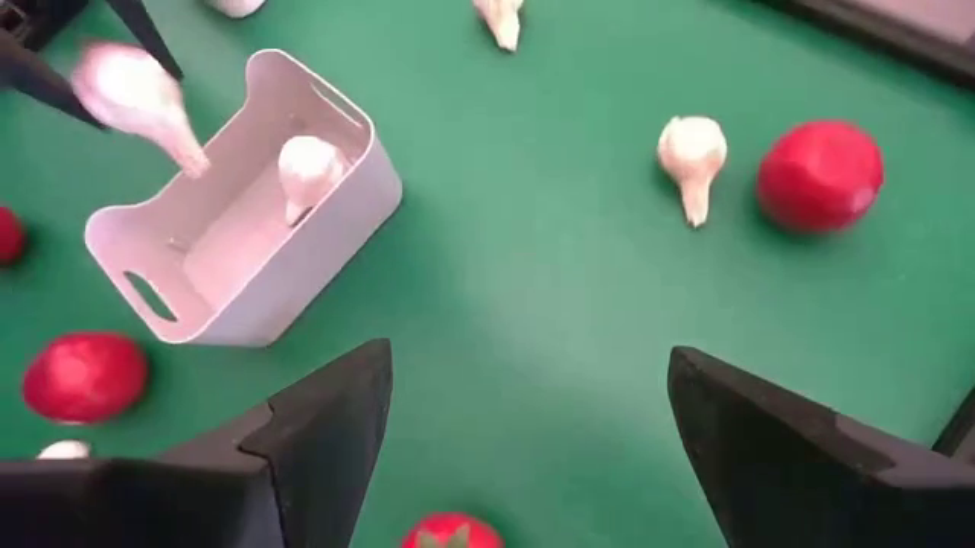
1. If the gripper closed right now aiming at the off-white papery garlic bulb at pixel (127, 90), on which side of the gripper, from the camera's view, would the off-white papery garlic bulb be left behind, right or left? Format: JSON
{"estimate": "left"}
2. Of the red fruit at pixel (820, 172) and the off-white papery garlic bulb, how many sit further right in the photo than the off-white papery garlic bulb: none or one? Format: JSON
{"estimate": "one"}
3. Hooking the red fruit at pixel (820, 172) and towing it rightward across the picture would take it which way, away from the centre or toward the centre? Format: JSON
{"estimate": "away from the centre"}
